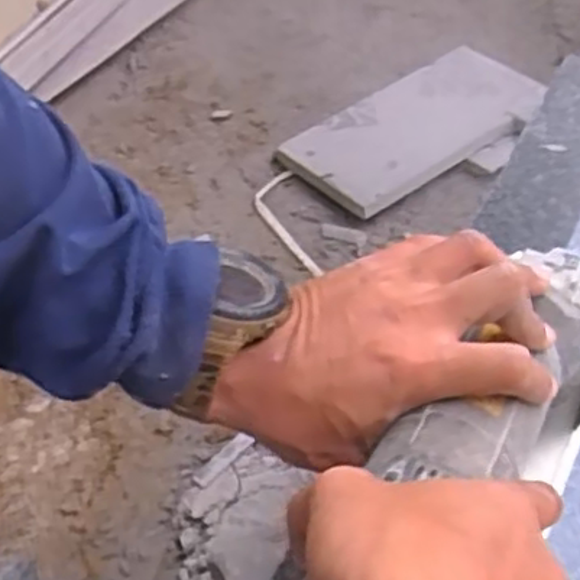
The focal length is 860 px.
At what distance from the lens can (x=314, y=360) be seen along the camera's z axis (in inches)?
13.60

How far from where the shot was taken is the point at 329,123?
933 mm

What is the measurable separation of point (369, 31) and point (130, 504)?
0.688m

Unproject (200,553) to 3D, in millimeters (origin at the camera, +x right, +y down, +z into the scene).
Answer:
(-65, 191, 626)

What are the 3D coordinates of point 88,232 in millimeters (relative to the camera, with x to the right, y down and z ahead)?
(-74, -21, 322)

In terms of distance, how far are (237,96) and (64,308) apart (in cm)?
71.3

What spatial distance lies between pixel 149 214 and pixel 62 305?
4.9cm

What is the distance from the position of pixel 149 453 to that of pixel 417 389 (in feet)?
1.295

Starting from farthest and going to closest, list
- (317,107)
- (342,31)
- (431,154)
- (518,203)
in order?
(342,31), (317,107), (431,154), (518,203)

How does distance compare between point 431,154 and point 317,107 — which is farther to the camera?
point 317,107

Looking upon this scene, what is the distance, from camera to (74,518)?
65.1 cm

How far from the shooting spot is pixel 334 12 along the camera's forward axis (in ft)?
3.652

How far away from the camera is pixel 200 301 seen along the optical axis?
0.342m

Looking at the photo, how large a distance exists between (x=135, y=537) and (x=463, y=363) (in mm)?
384

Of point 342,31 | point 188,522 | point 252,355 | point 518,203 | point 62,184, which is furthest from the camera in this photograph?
point 342,31

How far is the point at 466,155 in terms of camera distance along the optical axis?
34.89 inches

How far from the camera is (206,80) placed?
3.308 feet

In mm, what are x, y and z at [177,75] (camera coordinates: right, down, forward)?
(-132, -251, 1013)

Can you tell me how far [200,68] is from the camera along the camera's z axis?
101.8cm

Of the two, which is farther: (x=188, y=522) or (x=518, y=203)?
(x=188, y=522)

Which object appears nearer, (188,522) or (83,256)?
(83,256)

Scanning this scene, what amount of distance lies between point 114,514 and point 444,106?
55.4 centimetres

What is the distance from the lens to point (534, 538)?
0.277 m
